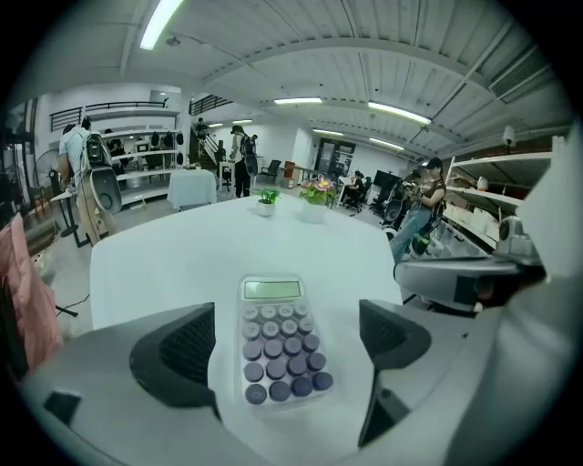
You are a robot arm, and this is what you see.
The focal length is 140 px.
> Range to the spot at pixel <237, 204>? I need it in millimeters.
~491 millimeters
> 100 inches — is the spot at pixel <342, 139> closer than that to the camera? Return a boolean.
False
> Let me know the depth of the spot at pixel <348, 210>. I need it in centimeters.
~397.8 centimeters
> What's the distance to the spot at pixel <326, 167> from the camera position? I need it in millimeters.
~5068 millimeters
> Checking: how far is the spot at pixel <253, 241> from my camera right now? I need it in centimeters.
~30.8 centimeters
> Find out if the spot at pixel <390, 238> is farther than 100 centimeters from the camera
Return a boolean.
True
